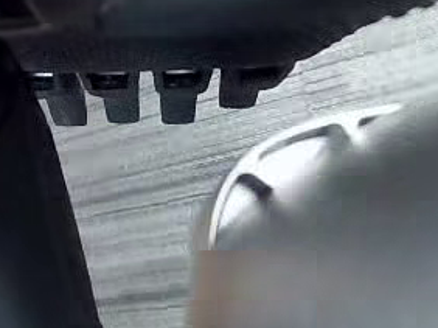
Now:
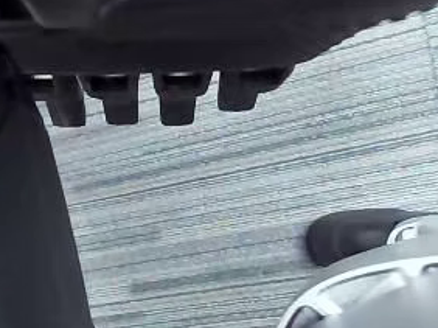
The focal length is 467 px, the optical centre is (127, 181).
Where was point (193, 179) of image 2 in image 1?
[103, 214]
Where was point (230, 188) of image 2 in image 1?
[132, 223]
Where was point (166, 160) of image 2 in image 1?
[82, 196]
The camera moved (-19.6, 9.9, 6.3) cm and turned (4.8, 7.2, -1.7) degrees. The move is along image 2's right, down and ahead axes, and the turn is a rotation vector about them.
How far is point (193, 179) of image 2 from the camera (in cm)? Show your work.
Match in image 1: (103, 214)
Lens distortion: small
With the camera's turn undone = (103, 214) rotated by (-4.8, -7.2, 1.7) degrees = (41, 253)
Parallax in x = 41 - 193 = -152 px
Pixels from centre = 41 - 127 = -86 px
Depth = (focal length * move right - pixels from centre * move ahead) / parallax = (467 * (-19.6) - (-86) * 6.3) / (-152) = (-9153.2 - (-541.8)) / (-152) = -8611.4 / (-152) = 56.7 cm
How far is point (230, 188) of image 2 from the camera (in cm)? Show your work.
Match in image 1: (132, 223)
Lens distortion: small
With the camera's turn undone = (132, 223) rotated by (-4.8, -7.2, 1.7) degrees = (71, 263)
Parallax in x = 71 - 230 = -159 px
Pixels from centre = 71 - 127 = -56 px
Depth = (focal length * move right - pixels from centre * move ahead) / parallax = (467 * (-19.6) - (-56) * 6.3) / (-159) = (-9153.2 - (-352.8)) / (-159) = -8800.4 / (-159) = 55.3 cm
